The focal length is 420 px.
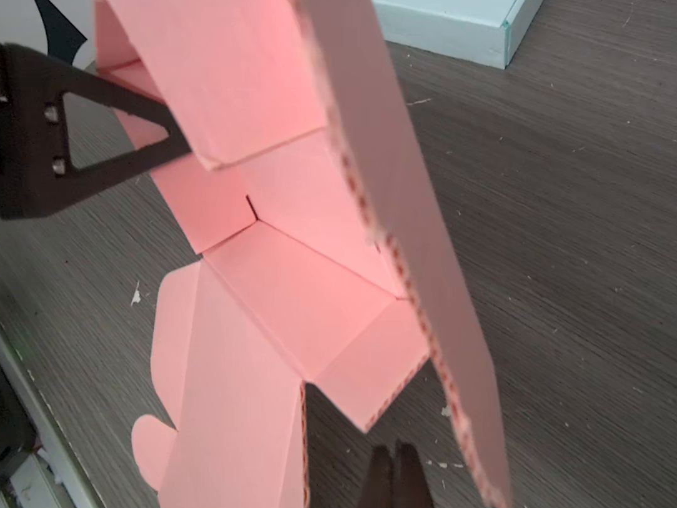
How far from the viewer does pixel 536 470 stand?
23.4 centimetres

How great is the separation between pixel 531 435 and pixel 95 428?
0.317m

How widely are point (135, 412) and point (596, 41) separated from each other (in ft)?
1.513

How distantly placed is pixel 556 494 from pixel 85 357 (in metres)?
0.367

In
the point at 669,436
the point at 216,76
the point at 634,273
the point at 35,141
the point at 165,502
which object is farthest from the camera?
the point at 165,502

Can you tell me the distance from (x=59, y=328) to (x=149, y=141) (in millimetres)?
256

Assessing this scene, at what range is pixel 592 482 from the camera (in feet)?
0.726

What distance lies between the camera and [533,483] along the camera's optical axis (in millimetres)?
232

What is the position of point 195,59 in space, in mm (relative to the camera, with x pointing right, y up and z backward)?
(-30, 39, -91)

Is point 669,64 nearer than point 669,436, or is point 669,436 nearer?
point 669,436

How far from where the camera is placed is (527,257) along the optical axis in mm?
278

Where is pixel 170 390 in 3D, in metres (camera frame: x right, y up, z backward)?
(-0.106, -0.081, -0.295)

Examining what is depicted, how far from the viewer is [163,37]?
0.091 meters

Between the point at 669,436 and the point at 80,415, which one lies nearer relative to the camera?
the point at 669,436

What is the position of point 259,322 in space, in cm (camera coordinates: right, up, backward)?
(-3.3, -2.7, -19.2)

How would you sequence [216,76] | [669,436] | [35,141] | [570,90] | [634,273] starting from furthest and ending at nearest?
[570,90], [634,273], [669,436], [35,141], [216,76]

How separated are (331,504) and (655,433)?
19.2cm

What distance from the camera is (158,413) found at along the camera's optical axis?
0.340m

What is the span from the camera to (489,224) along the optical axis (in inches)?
11.66

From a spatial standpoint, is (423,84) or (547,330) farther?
(423,84)

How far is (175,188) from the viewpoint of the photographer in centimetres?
24.3

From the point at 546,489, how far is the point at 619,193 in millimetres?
186

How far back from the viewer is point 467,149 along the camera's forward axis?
325 mm
